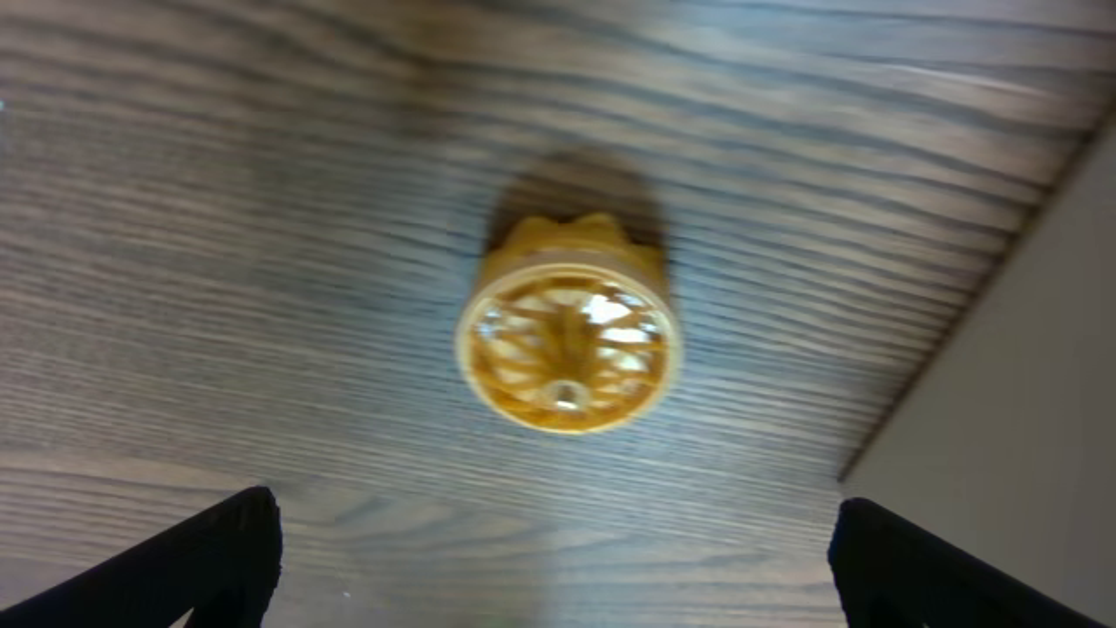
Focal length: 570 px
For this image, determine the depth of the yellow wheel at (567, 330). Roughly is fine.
12 centimetres
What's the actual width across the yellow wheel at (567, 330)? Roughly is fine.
5 centimetres
